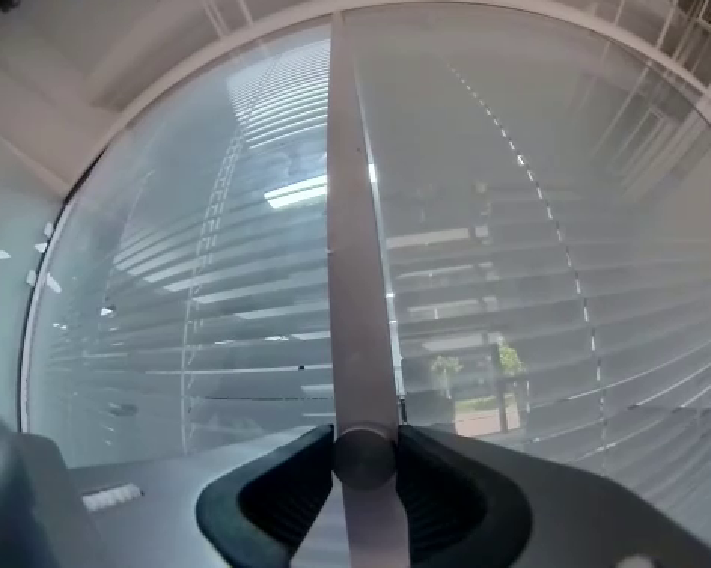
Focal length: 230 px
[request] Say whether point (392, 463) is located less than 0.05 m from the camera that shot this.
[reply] Nope.
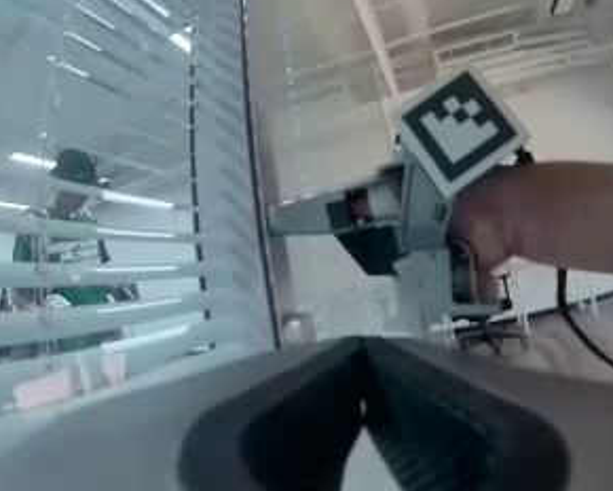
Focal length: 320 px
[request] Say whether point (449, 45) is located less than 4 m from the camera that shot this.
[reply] Yep.
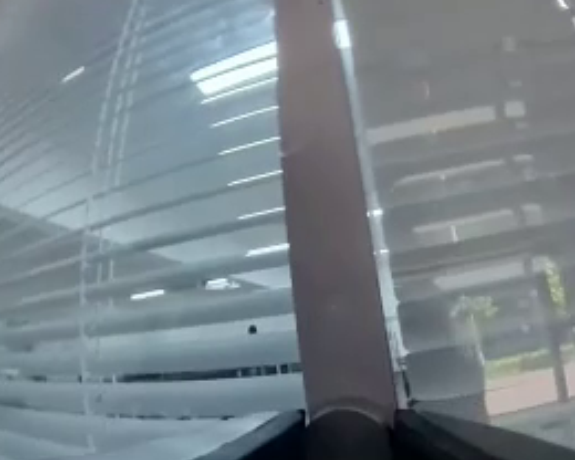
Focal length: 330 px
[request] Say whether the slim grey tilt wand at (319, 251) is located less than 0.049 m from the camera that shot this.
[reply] Nope.
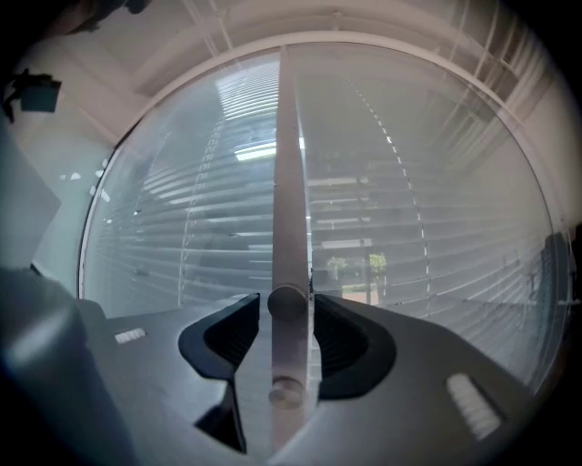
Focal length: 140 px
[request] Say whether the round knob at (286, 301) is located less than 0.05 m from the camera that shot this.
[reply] Nope.
